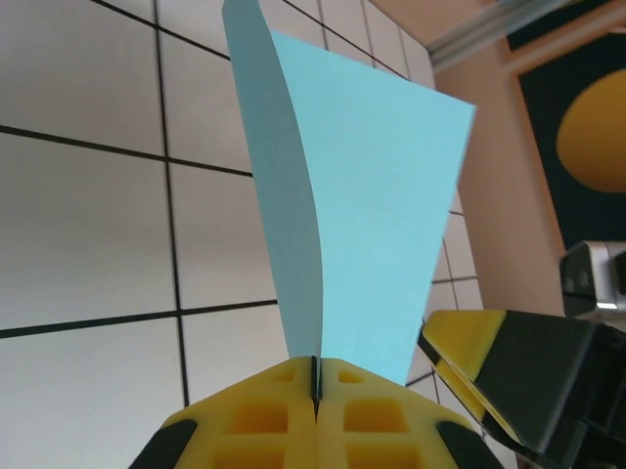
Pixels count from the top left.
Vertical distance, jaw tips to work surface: 15.5 centimeters.
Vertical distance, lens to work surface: 22.3 centimeters.
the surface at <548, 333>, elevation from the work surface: 17.9 centimeters.
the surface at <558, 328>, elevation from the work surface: 18.3 centimeters.
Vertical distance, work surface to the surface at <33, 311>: 0.0 centimeters.
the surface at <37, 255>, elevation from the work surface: 0.0 centimeters.
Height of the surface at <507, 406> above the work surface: 16.1 centimeters.
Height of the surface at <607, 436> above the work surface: 18.9 centimeters.
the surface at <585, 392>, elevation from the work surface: 18.6 centimeters.
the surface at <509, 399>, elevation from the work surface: 16.2 centimeters.
